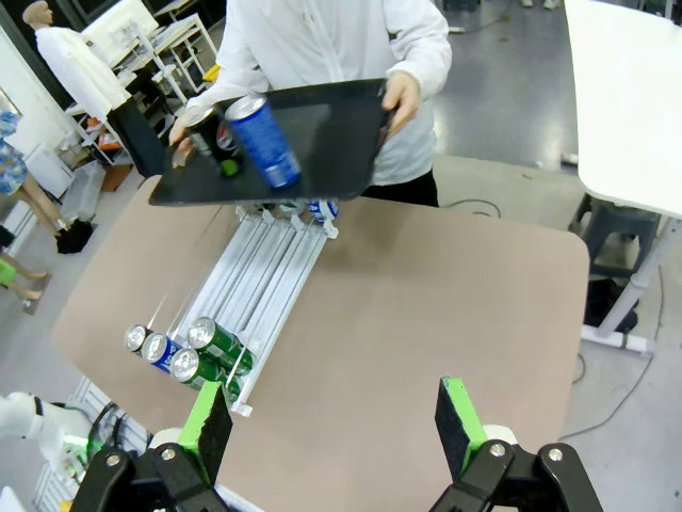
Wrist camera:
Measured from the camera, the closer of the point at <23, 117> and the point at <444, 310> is the point at <444, 310>.
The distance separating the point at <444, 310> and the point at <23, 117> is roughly 430.4 centimeters.
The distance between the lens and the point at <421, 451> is 49.1 centimeters.
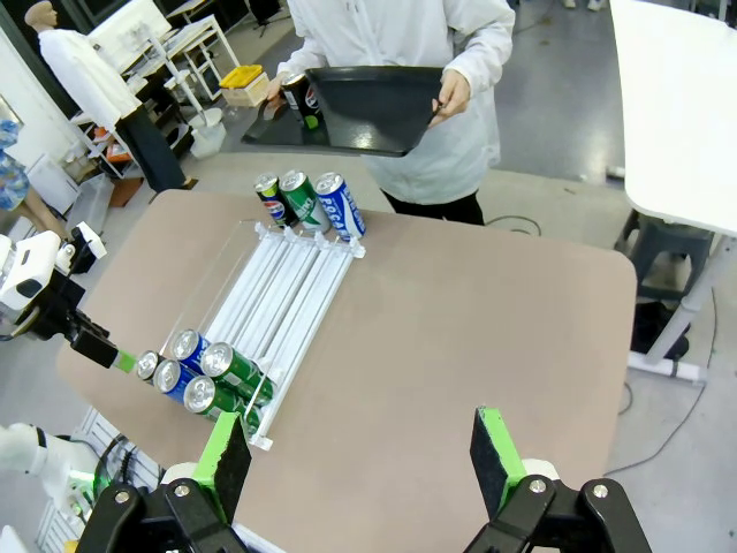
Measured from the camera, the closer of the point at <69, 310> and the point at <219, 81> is the point at <69, 310>.
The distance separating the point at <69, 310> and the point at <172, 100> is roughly 327.9 centimeters.
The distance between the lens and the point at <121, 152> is 284.2 centimeters.
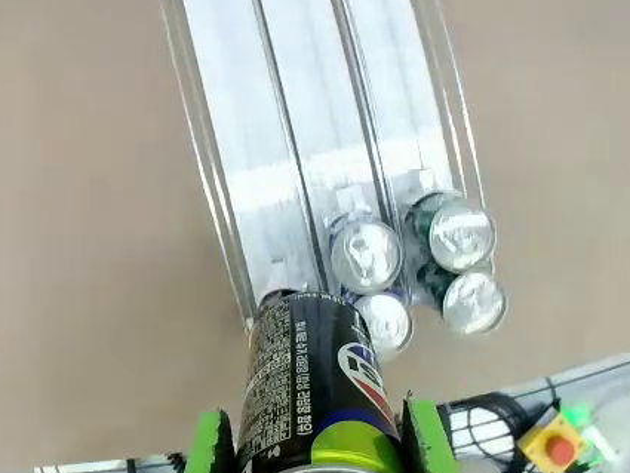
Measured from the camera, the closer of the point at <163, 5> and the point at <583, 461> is the point at <163, 5>.
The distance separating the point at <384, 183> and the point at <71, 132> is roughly 31.9 centimeters.
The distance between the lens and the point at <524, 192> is 52.3 centimeters.
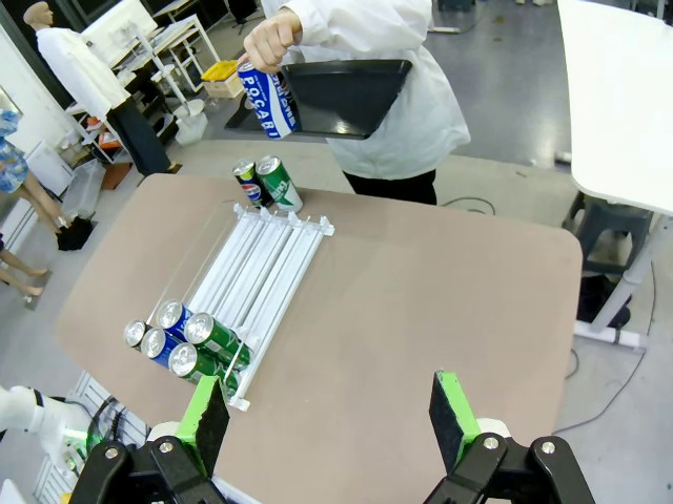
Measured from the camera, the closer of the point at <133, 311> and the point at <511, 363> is the point at <511, 363>.
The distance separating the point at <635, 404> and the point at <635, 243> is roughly 64.2 centimeters.
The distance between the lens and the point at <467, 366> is 53.1 centimeters.
